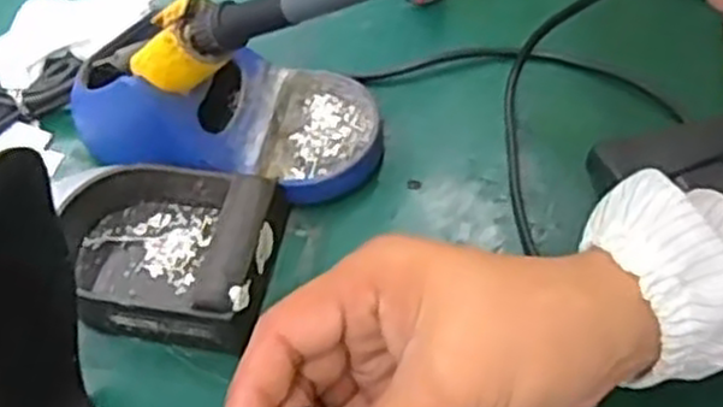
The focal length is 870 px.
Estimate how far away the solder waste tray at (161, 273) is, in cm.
40.7
